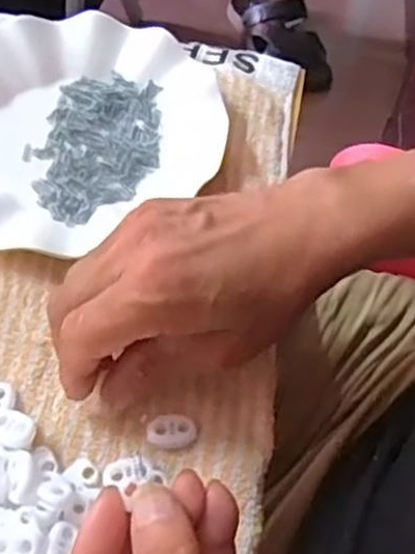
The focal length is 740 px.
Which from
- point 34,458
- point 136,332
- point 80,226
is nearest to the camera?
point 136,332

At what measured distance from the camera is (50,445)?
34.9cm

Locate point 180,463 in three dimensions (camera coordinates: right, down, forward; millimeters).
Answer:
(-12, 83, 346)

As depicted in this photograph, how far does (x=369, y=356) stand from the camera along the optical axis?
1.314 ft

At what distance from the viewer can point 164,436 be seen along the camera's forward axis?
13.61 inches

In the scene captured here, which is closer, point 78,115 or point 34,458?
point 34,458

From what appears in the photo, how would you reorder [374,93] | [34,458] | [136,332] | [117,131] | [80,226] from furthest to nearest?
[374,93] > [117,131] > [80,226] > [34,458] > [136,332]

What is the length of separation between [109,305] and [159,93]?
201 millimetres

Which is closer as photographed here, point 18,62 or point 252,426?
point 252,426

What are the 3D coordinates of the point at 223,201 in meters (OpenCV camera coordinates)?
(0.007, -0.035, 0.342)

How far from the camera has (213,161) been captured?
1.337 feet

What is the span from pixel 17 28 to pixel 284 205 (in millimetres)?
248

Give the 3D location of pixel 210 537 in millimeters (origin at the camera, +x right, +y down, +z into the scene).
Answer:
(1, 95, 284)

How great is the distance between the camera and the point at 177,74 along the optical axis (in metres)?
0.46

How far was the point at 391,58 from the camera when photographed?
129.1cm

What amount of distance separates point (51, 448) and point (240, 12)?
3.561ft

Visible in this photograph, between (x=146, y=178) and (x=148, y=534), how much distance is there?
0.22m

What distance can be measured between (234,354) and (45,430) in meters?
0.10

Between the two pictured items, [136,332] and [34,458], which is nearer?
[136,332]

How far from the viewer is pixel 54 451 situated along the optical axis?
0.34 m

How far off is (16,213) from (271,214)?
155mm

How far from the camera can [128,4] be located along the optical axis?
3.997 ft

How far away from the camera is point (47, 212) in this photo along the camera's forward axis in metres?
0.41
